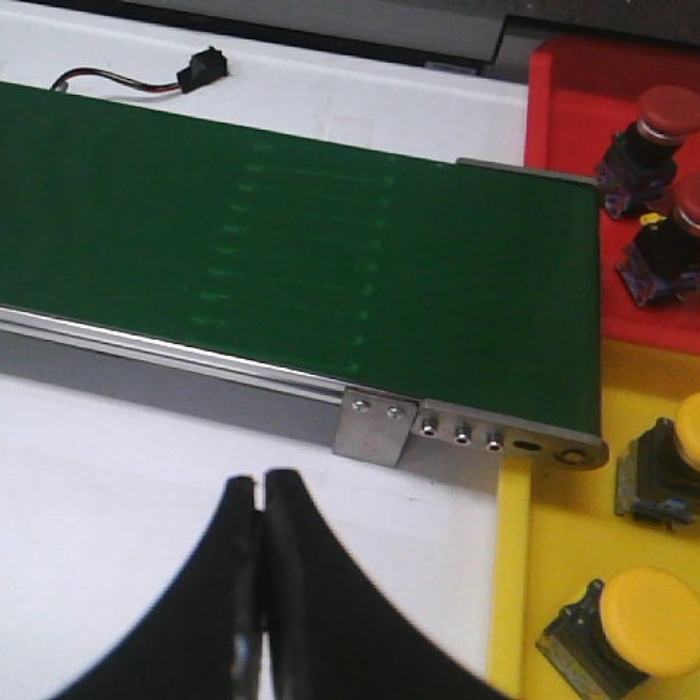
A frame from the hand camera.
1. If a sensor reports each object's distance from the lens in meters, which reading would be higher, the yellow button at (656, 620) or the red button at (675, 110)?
the red button
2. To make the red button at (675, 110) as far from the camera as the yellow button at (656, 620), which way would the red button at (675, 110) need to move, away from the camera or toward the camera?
toward the camera
